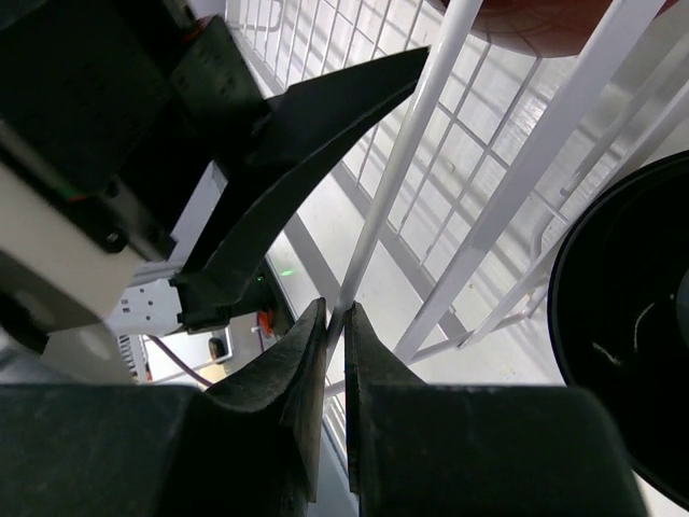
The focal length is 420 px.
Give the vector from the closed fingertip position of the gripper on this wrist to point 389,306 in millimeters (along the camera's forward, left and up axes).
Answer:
(220, -37, -25)

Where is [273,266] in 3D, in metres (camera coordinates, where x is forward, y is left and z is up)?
(0.605, 0.113, -0.015)

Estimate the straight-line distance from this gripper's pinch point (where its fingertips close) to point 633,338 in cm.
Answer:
11.5

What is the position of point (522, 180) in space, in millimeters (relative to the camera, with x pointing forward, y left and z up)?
(109, -44, 20)

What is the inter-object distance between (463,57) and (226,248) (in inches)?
7.58

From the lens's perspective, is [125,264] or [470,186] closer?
[125,264]

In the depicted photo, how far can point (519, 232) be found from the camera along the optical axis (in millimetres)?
239

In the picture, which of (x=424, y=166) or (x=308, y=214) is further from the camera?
(x=308, y=214)

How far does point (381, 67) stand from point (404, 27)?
152 mm

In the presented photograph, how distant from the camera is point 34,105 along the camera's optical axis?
3.75 inches

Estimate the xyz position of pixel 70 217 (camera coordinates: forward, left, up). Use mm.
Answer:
(113, 76, 11)

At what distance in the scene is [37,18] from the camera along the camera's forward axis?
3.76 inches

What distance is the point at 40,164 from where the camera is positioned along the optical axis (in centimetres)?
9.8

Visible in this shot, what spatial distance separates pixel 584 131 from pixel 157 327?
48.2 centimetres

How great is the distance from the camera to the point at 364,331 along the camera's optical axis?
109 millimetres

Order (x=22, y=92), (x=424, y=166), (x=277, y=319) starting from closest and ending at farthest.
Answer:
1. (x=22, y=92)
2. (x=424, y=166)
3. (x=277, y=319)

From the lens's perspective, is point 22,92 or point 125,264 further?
point 125,264

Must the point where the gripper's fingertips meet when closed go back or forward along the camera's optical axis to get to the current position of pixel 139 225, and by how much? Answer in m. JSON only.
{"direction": "back", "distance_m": 0.019}

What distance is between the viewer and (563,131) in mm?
100

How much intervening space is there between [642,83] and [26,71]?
0.21 meters

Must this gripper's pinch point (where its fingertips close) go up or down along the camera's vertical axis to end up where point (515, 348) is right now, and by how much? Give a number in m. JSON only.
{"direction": "down", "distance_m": 0.038}

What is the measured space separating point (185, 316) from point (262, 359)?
0.48 meters

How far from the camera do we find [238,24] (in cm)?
51.6

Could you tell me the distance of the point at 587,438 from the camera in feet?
0.10

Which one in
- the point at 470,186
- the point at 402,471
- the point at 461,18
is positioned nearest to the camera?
the point at 402,471

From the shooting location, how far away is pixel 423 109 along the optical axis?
81 millimetres
